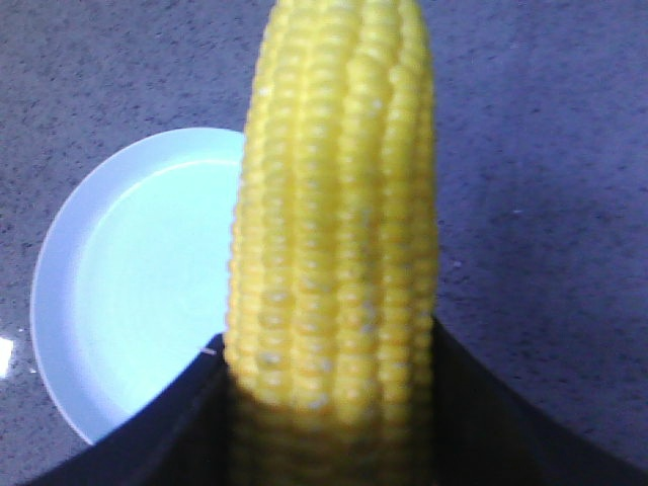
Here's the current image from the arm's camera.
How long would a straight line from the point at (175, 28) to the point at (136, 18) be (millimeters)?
33 mm

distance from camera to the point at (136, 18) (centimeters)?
34.3 cm

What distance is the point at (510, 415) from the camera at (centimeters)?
7.3 cm

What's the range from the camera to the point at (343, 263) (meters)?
0.088 m

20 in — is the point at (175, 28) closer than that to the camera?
yes

